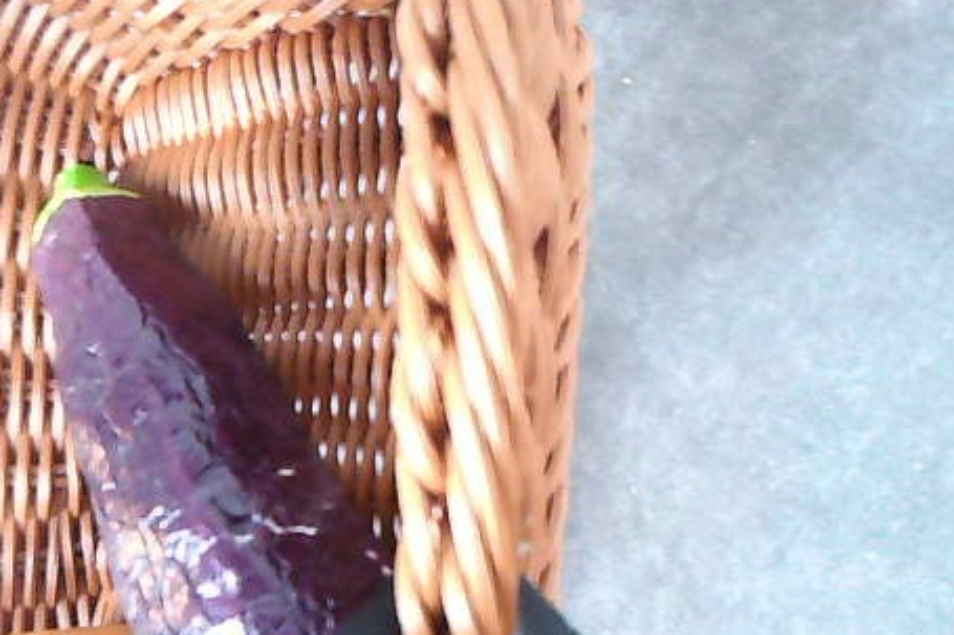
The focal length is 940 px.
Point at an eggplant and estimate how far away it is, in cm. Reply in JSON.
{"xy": [240, 545], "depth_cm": 15.0}
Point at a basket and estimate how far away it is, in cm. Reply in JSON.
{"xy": [342, 93], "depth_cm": 20.3}
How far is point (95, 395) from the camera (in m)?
0.179
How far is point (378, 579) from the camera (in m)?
0.151
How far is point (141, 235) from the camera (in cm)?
20.7
